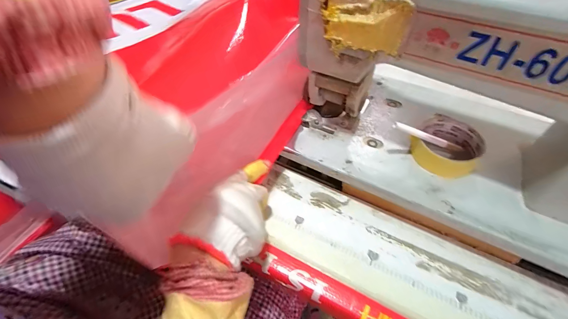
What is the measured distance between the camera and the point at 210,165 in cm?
36.8

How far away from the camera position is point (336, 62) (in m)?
0.330

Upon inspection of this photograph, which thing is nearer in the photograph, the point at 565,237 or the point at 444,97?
the point at 565,237

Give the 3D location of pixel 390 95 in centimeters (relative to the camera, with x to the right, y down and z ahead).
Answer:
(17.5, -10.5, 46.1)

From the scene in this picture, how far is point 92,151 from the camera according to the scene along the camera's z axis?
12.0cm

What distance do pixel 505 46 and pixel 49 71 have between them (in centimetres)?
31.0

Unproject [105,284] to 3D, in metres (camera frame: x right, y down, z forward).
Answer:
(-0.255, 0.178, 0.399)

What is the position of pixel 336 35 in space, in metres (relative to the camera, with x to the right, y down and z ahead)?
(0.055, -0.130, 0.293)

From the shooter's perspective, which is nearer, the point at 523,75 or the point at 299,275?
the point at 523,75

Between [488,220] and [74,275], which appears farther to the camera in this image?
[74,275]

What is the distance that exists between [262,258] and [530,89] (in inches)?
12.57

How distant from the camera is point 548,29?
21.6 centimetres

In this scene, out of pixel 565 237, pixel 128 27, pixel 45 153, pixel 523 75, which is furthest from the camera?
pixel 128 27

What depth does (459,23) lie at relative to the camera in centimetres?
24.4

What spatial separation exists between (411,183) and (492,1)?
7.90 inches

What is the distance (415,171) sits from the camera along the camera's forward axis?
35.9cm

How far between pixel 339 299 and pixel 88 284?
13.74 inches

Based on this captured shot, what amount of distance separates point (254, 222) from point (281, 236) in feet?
0.269

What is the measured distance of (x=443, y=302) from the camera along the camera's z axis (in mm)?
308

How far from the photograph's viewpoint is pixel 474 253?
1.129 feet

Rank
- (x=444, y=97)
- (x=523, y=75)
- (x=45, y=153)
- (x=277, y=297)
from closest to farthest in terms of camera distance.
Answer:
1. (x=45, y=153)
2. (x=523, y=75)
3. (x=444, y=97)
4. (x=277, y=297)

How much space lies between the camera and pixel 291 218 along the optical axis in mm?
376

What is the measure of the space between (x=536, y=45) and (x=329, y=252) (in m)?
0.281
